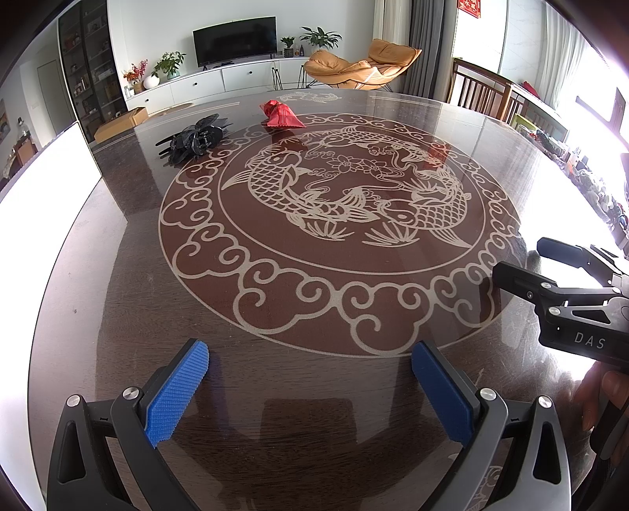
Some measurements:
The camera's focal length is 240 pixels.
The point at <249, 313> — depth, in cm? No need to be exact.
The camera is 12 cm from the point at <249, 313>.

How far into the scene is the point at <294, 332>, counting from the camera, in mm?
Maybe 117 mm.

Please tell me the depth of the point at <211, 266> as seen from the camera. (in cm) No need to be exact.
Approximately 14 cm.

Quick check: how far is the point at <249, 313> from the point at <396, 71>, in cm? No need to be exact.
Somewhere around 210 cm.

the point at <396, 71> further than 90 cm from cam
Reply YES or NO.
YES

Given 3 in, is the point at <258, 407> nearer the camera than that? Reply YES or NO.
NO

